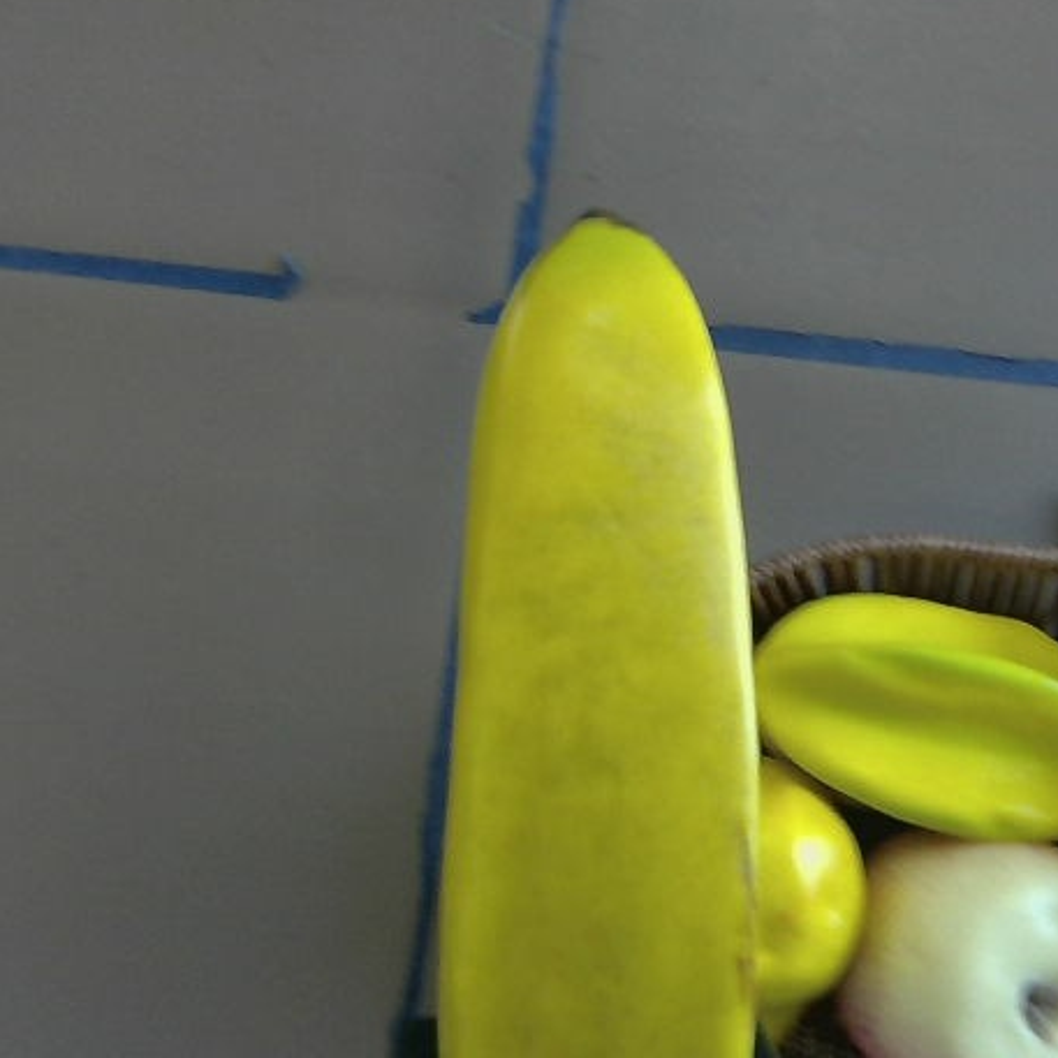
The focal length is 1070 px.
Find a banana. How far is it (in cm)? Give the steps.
Location: (603, 813)
Edge pixels: (459, 635), (748, 639)
Apparent span = sqrt((748 - 459)^2 + (639 - 635)^2) = 289 px
True span ≈ 3.6 cm
Distance = focal length * true span / apparent span = 1070 * 3.6 / 289 = 13.3 cm
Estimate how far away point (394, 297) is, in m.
0.415
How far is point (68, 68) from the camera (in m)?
0.454
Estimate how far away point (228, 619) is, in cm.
40.3
